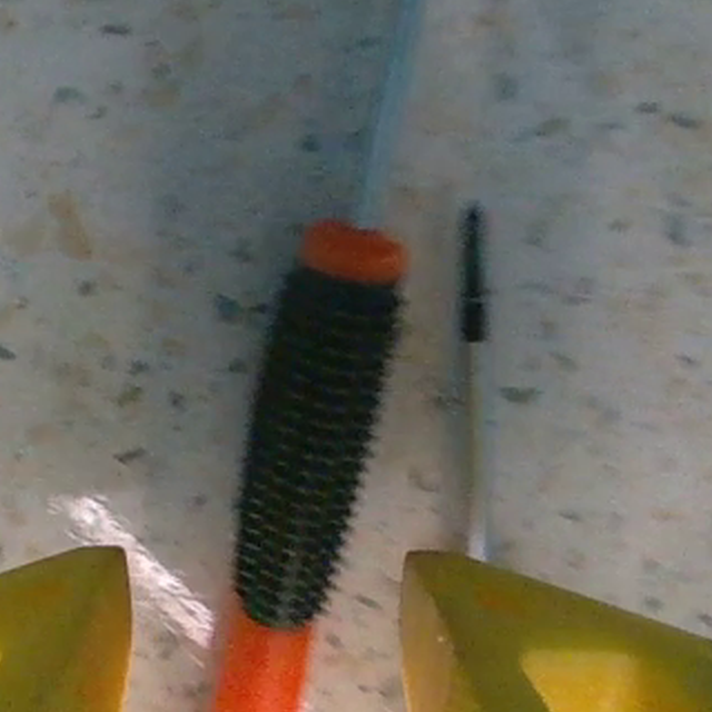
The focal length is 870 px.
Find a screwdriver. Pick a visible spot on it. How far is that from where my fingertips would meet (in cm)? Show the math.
Where the fingertips would meet: pixel (263, 597), depth ≈ 9.3 cm
Screwdriver: pixel (337, 308), depth ≈ 8.7 cm
Forward = object depth - fingertip depth = 8.7 - 9.3 = -0.6 cm
Right of the fingertips ≈ 0.7 cm
Down from the fingertips ≈ -3.1 cm
Straight-line distance = √(forward² + right² + down²) = √((-0.6)² + 0.7² + (-3.1)²) = 3.2 cm
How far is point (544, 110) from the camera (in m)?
0.093
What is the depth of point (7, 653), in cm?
6.8
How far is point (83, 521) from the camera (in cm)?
10.7
